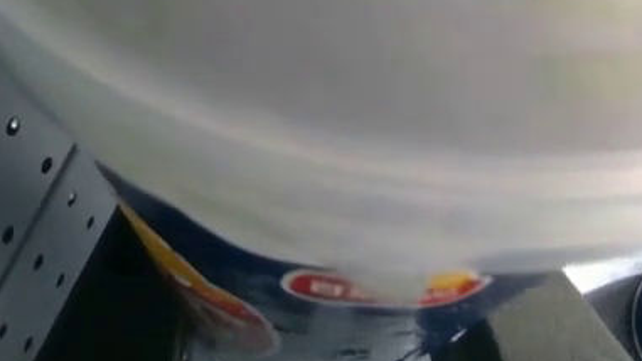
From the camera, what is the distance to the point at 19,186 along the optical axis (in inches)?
6.04

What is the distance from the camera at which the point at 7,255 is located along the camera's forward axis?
0.158 meters

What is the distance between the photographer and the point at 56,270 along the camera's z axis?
0.191m

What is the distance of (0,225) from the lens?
0.494ft

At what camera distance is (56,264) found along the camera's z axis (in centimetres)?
18.9

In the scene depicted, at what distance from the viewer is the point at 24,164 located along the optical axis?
0.153m

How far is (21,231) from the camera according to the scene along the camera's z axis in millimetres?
162
